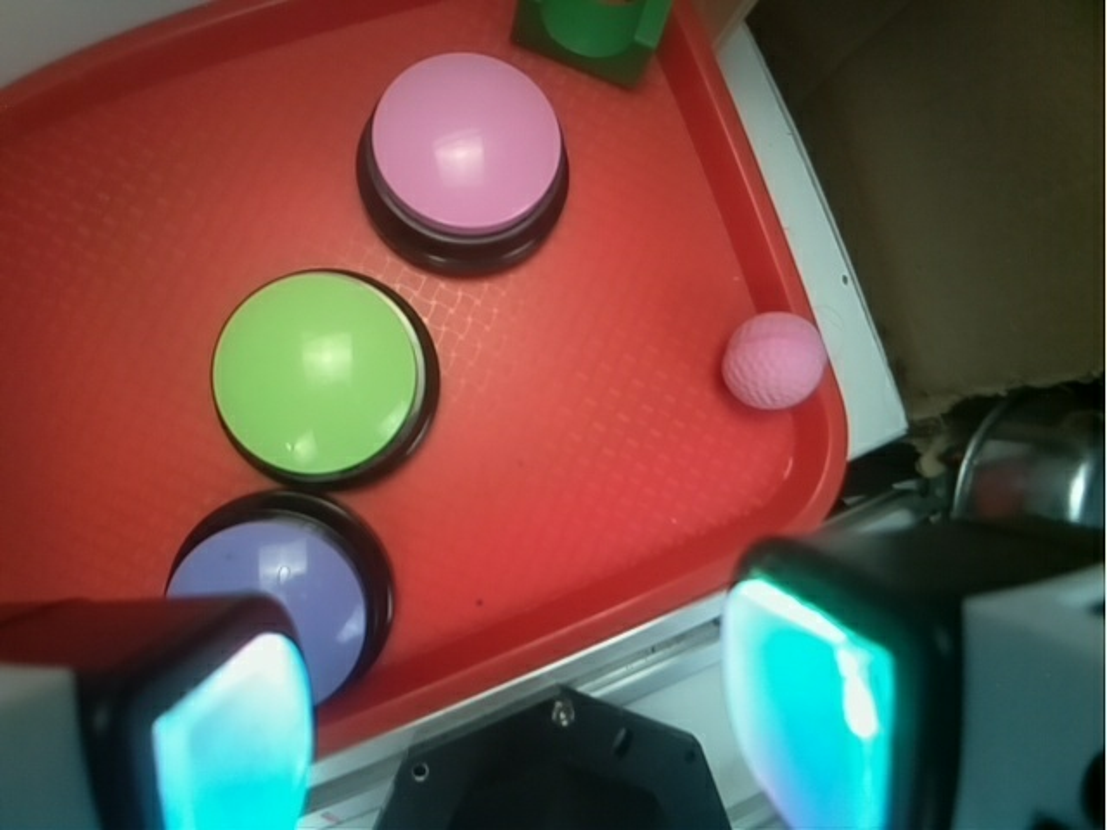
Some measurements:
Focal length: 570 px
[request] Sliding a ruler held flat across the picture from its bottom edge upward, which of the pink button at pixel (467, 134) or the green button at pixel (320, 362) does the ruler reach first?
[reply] the green button
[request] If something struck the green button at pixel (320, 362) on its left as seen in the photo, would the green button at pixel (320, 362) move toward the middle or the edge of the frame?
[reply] the middle
